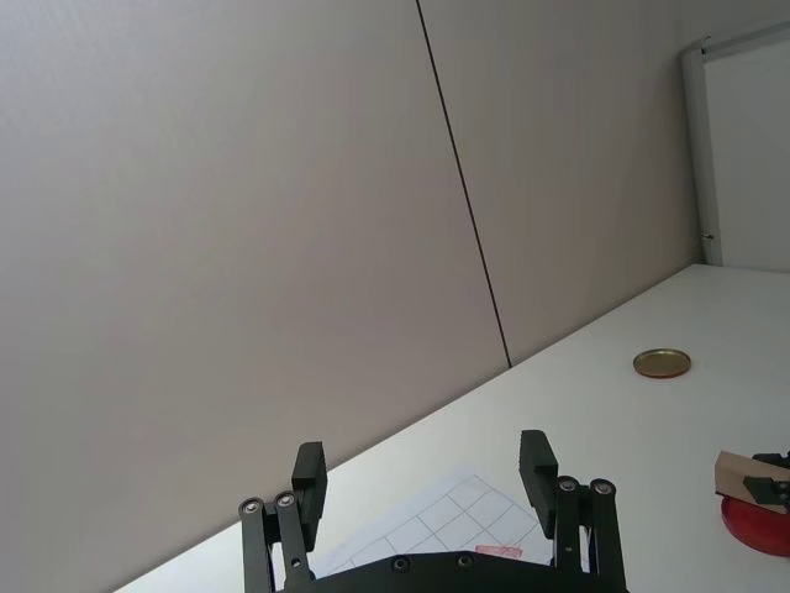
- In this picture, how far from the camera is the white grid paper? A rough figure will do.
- 45 centimeters
